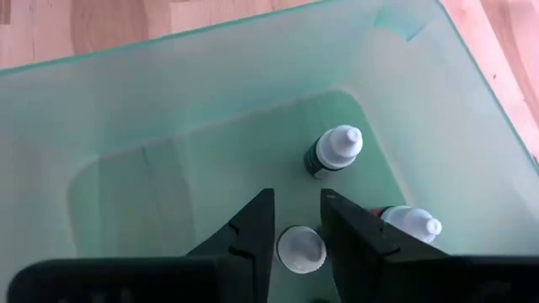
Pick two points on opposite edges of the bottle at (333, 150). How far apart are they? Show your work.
Actual span ≈ 1.8 cm
Edge pixels: (324, 133), (342, 168)
Apparent span = sqrt((342 - 324)^2 + (168 - 133)^2) = 39 px
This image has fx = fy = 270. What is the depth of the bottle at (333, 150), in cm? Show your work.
Depth = focal length * actual span / apparent span = 270 * 1.8 / 39 = 12.5 cm
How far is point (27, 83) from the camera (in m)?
0.144
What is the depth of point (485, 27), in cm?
19.5
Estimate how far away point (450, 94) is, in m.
0.176
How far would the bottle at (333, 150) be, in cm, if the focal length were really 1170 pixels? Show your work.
Depth = focal length * actual span / apparent span = 1170 * 1.8 / 39 = 54.0 cm
